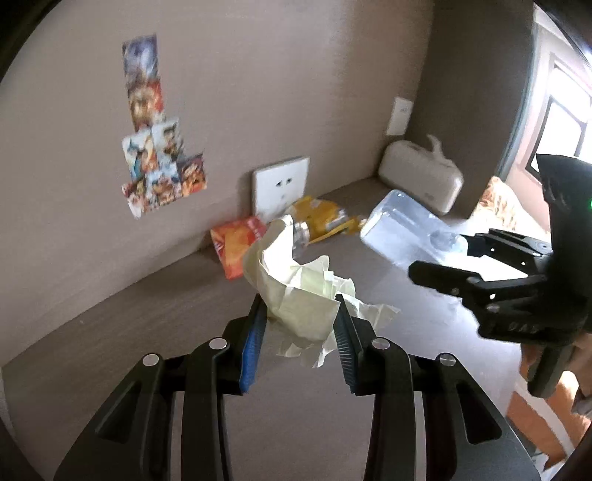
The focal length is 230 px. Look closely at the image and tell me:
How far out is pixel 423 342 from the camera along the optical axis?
21.0cm

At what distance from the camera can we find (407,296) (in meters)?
0.252

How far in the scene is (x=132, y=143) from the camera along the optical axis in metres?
0.138

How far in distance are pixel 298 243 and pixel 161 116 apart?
7.63 inches

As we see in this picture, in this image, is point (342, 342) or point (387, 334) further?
point (387, 334)

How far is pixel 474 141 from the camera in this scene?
32.6cm

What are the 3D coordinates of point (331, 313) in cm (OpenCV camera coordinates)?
(1.5, 2.8, 9.4)

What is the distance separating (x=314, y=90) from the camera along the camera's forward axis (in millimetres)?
224

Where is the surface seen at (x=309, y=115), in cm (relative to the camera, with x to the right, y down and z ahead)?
(1.6, -16.3, 24.7)

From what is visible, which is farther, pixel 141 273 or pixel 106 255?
pixel 141 273

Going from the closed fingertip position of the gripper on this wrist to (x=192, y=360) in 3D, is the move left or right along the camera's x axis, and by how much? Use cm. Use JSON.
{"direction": "left", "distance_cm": 3.5}

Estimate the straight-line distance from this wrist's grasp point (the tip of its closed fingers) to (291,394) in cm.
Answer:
9.9

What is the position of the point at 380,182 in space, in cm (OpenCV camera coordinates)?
(17.9, -13.7, 44.3)

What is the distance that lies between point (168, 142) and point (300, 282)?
0.547 feet

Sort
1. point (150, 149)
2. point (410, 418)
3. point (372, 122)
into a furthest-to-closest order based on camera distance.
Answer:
point (372, 122) > point (150, 149) > point (410, 418)

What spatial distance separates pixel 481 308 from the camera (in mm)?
89

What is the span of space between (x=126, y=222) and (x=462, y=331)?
40.2 cm

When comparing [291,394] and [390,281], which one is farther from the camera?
[390,281]

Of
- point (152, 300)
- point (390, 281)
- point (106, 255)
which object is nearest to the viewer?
point (106, 255)

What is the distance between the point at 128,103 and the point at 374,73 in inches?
12.98

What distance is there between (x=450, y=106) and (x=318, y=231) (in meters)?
0.414

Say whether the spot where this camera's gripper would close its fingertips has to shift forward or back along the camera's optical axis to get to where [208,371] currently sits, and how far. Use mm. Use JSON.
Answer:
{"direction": "back", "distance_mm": 70}

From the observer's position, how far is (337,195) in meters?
0.384

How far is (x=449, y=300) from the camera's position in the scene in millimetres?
252

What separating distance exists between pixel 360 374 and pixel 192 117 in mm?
216

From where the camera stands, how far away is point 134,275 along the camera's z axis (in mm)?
215

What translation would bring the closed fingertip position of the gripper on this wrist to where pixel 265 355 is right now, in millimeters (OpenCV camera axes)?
(-27, 63, 60)
